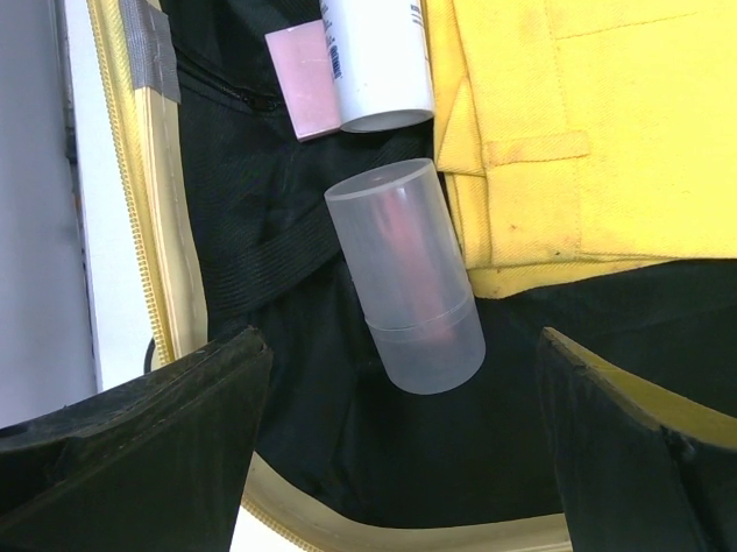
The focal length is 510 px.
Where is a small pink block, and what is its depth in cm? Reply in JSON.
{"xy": [302, 80], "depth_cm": 24.2}
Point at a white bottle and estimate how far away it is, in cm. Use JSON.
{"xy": [377, 57], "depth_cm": 20.9}
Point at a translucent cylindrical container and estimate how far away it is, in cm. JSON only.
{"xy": [406, 278], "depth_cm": 20.6}
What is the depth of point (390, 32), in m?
0.21
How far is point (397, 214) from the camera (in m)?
0.20
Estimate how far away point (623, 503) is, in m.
0.08
